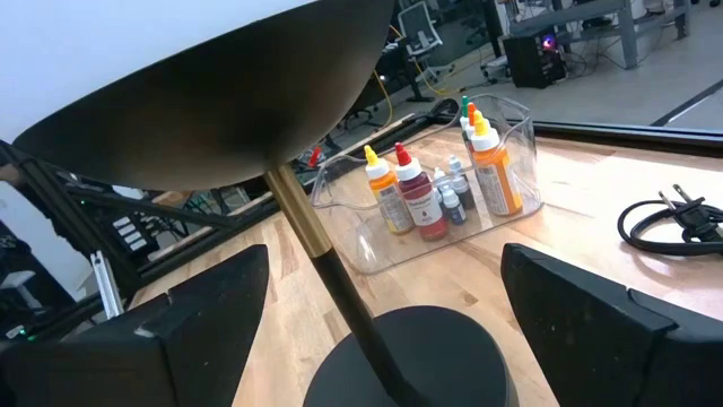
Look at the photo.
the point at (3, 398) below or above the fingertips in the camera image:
below
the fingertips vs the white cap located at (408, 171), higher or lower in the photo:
lower
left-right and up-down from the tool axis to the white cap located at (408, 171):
42 mm right, 57 mm down
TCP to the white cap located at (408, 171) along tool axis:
295 mm
